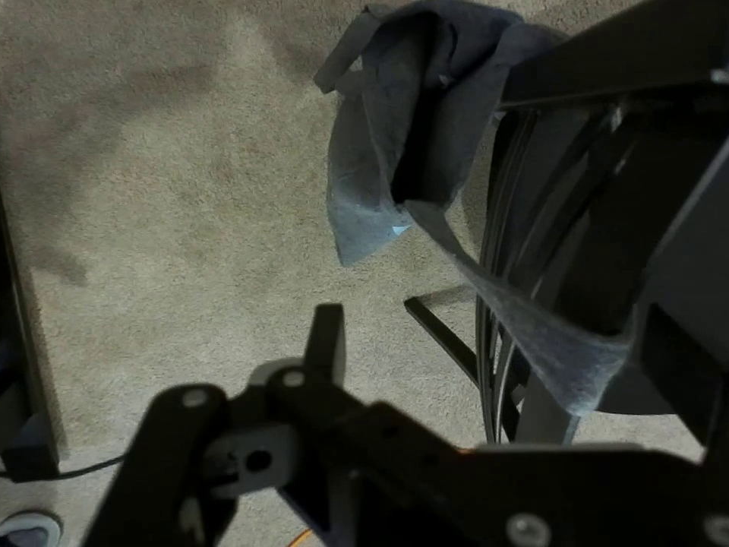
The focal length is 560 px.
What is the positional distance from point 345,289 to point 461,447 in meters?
0.441

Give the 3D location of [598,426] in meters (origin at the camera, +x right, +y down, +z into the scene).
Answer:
(0.536, 0.351, 1.249)

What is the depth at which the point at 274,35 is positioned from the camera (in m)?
0.933

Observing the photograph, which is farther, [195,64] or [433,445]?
[195,64]

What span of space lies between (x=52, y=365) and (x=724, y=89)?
115.2 cm

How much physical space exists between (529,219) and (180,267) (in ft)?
2.803

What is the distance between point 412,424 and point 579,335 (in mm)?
77

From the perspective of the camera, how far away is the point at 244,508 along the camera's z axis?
1180 millimetres

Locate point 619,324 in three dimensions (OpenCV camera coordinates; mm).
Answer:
(70, 14, 149)

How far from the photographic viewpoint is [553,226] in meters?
0.228

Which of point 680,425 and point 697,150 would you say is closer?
point 697,150

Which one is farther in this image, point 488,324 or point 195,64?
point 195,64

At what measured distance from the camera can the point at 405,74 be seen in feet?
1.676

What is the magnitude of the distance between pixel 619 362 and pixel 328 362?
0.261ft

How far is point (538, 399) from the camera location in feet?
0.625

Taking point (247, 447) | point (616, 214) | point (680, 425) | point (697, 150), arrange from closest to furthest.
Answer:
point (247, 447) < point (697, 150) < point (616, 214) < point (680, 425)

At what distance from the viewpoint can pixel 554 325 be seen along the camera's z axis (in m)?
0.159

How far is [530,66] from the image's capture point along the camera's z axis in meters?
0.310

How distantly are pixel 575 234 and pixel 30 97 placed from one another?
3.196 feet

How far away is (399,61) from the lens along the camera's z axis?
52.4 cm

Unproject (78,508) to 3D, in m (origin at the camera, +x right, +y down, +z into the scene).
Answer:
(-0.566, 0.468, 1.140)

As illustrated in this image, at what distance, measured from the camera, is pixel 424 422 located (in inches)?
45.73

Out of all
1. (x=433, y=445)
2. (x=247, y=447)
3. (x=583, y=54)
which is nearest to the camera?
(x=433, y=445)
